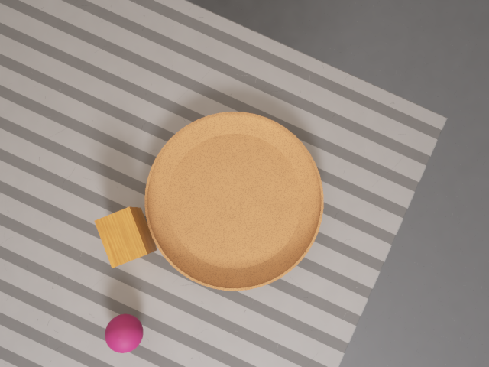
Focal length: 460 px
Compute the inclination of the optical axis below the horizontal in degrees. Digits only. 86
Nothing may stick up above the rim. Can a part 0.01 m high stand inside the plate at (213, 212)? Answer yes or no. Yes.
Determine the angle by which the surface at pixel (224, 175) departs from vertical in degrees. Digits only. 90
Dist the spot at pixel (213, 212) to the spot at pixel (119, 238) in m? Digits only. 0.15
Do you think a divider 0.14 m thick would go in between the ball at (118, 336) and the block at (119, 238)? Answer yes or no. No.
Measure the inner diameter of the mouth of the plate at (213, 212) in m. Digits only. 0.27
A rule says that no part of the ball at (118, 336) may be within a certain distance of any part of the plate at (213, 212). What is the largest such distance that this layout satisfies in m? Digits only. 0.09
